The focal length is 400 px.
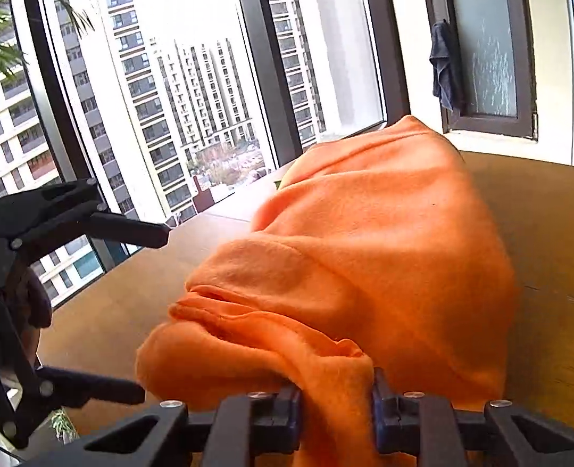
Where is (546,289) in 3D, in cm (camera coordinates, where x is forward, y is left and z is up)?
(24.8, -19.1, -3.7)

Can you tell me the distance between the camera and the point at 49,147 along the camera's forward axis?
89.6cm

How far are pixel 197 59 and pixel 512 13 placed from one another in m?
1.17

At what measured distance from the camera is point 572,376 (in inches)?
7.03

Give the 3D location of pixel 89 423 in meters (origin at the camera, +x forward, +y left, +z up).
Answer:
(0.242, 0.150, -0.131)

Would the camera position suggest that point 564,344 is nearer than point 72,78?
Yes

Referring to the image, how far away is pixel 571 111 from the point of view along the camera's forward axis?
1181 mm

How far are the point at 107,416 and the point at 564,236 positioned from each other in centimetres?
41.0

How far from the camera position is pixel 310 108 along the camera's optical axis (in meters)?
1.66

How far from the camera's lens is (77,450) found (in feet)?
0.20

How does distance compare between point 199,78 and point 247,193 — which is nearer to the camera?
point 247,193

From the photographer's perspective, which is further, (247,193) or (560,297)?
(247,193)

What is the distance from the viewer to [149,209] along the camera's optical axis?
3.784 feet

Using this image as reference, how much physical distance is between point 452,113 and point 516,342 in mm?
1626

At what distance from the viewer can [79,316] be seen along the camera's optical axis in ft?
1.29

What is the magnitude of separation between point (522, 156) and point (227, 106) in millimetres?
1183

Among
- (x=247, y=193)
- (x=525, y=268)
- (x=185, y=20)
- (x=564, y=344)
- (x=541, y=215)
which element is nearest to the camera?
(x=564, y=344)

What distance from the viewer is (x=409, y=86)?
5.532 ft

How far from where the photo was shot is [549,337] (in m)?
0.21

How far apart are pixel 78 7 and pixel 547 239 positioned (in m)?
1.14

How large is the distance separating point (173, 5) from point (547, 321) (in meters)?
1.25

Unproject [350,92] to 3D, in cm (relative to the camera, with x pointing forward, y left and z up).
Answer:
(188.7, -29.8, 70.6)

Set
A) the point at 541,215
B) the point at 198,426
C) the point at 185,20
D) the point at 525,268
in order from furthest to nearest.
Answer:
the point at 185,20 > the point at 541,215 > the point at 525,268 > the point at 198,426
